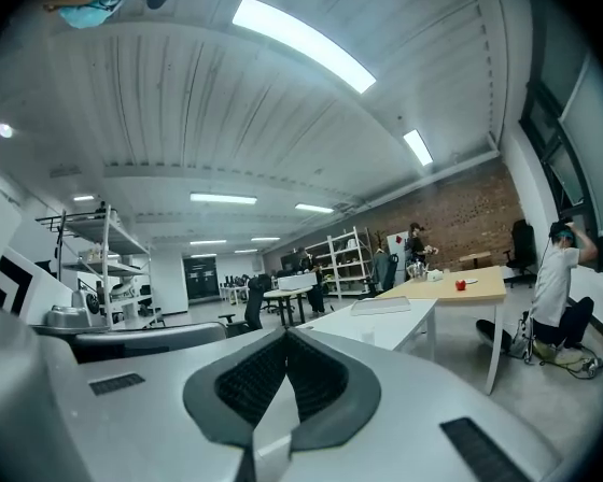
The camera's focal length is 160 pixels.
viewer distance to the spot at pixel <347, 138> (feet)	7.3
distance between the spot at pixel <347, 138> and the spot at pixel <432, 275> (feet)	7.0
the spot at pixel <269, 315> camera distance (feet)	12.8
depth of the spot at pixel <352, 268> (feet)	16.2
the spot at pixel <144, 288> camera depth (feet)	14.1
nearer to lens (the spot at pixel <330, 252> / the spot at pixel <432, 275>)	spot at pixel <432, 275>
